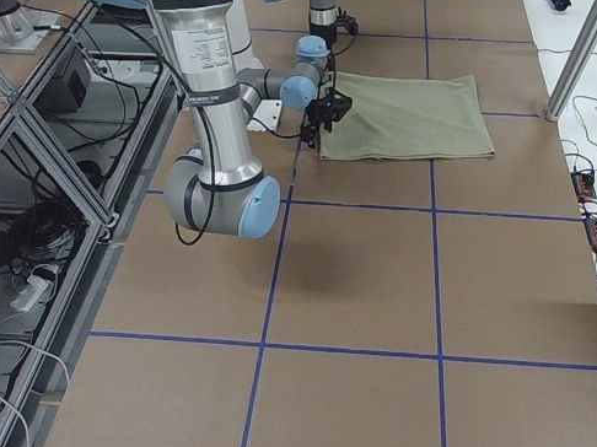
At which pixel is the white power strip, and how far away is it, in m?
(35, 286), 1.848 m
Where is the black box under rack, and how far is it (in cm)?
(64, 92), 242.1 cm
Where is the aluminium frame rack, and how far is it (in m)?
(46, 209), 2.063 m
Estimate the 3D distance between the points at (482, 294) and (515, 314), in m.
0.087
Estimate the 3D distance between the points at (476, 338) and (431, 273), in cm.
18.4
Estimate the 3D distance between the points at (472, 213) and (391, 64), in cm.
66.9
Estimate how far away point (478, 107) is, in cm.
146.1
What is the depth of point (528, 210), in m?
1.236
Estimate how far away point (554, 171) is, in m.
1.310
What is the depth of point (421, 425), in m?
0.926
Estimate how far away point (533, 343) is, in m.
1.025
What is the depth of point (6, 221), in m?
2.066
